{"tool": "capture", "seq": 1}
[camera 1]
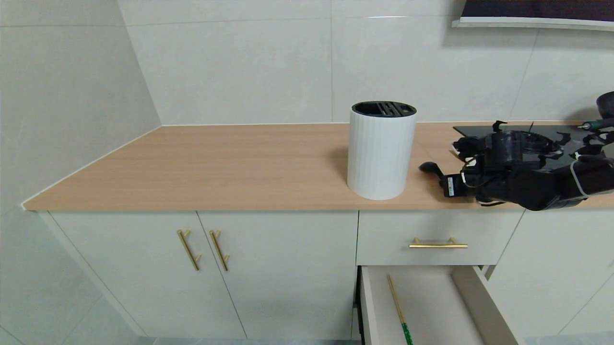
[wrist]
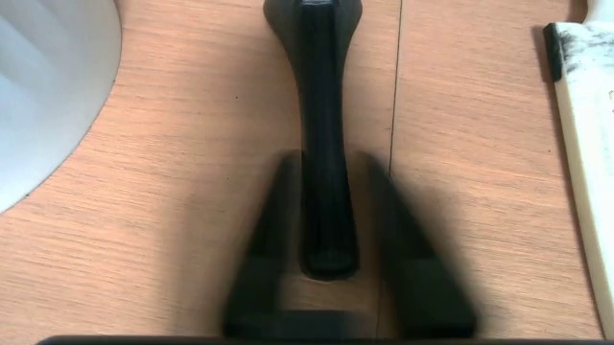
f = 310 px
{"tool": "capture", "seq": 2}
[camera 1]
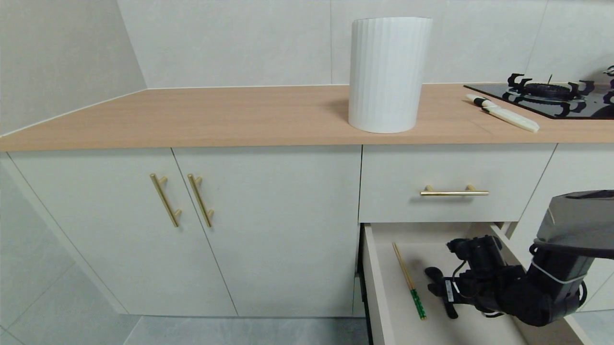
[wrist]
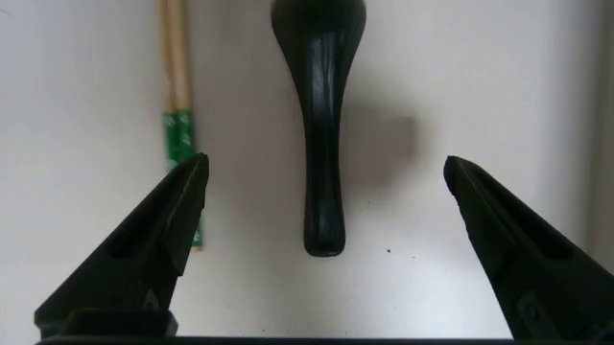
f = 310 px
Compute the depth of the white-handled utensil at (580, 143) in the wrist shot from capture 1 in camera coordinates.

It's 152 mm away.

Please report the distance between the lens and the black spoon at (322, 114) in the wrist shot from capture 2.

Around 154 mm.

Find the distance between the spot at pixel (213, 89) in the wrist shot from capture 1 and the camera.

It's 164 mm away.

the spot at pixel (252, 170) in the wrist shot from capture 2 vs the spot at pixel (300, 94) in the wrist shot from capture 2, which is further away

I think the spot at pixel (252, 170) in the wrist shot from capture 2.

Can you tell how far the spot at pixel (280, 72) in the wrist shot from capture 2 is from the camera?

The spot at pixel (280, 72) in the wrist shot from capture 2 sits about 170 mm away.

